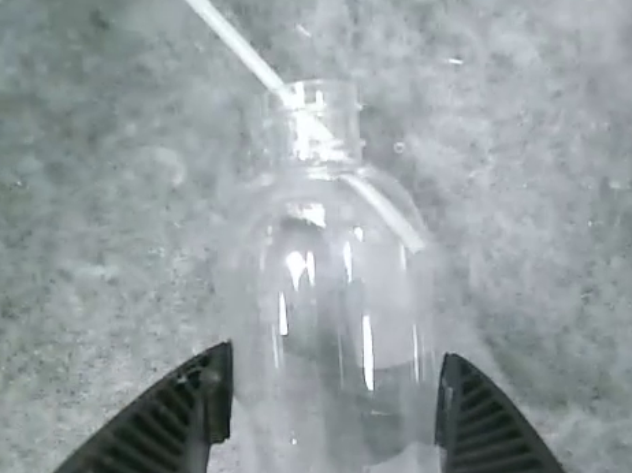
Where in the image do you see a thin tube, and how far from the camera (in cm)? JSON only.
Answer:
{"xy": [214, 18], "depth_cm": 14.3}

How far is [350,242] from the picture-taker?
0.440 ft

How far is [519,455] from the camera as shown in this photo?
98mm

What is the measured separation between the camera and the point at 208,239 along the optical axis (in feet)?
0.483

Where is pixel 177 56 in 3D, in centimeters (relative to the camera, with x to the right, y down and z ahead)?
(-3.2, -4.1, 14.4)

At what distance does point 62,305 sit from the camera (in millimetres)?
148

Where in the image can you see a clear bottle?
[328, 282]

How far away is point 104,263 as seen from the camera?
5.80 inches

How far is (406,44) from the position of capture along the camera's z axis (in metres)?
0.144

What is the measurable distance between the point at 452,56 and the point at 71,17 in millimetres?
87

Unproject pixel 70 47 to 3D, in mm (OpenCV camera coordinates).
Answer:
(-56, -43, 143)

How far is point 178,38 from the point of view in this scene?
5.64 inches

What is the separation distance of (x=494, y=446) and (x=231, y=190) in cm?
8.1

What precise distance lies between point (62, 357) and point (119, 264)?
27 millimetres

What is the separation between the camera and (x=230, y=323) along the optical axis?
0.141 meters

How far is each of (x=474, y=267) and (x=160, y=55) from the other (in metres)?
0.088
